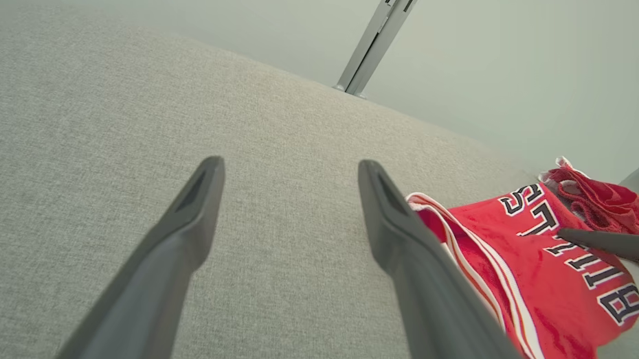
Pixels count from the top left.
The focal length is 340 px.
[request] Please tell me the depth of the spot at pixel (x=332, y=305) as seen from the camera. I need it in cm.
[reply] 23.3 centimeters
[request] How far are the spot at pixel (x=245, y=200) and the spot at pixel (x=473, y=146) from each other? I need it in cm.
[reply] 44.2 centimeters
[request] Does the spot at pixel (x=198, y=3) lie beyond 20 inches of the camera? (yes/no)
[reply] yes
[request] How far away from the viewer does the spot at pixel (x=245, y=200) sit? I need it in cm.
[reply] 25.5 centimeters
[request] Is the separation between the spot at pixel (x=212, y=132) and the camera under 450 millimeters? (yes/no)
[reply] yes
